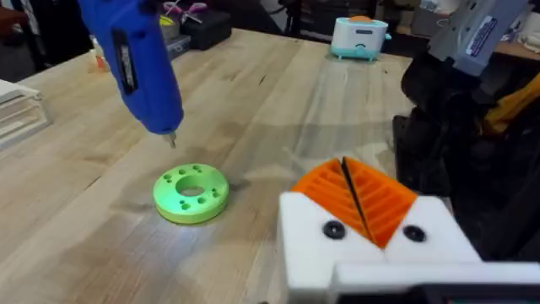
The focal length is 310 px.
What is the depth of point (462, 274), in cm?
9.3
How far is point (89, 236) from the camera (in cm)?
32.5
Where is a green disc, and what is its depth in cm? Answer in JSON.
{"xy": [191, 186], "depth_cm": 38.7}
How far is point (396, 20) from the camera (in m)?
1.977
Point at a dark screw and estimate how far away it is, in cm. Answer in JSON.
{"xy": [334, 231], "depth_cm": 12.0}
